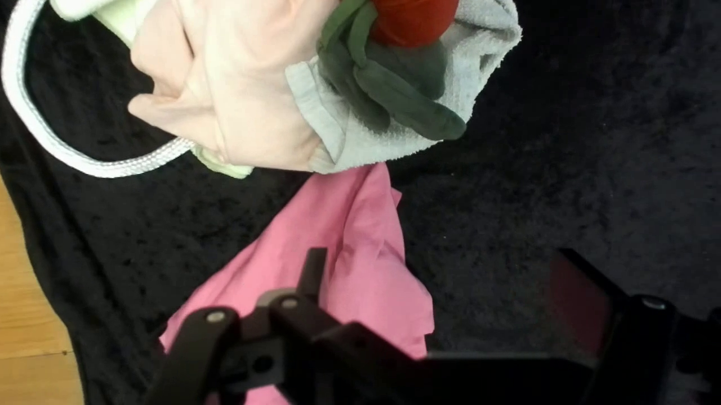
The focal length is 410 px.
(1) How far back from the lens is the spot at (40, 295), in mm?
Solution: 388 mm
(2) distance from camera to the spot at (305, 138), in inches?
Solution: 11.9 in
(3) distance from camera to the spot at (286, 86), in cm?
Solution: 26.8 cm
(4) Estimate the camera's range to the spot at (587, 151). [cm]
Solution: 38.2 cm
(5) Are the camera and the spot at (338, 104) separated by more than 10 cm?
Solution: Yes
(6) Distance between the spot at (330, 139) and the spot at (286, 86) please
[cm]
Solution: 4.8 cm
